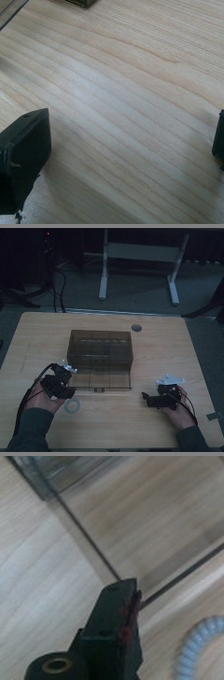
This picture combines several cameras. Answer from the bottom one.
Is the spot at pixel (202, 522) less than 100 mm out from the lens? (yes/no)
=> No.
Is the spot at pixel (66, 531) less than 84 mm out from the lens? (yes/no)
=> No.
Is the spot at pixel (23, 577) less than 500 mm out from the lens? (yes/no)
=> Yes.
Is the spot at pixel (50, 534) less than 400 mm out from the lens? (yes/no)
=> Yes.
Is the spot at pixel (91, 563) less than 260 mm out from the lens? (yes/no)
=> Yes.
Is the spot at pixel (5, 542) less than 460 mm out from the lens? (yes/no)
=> Yes.
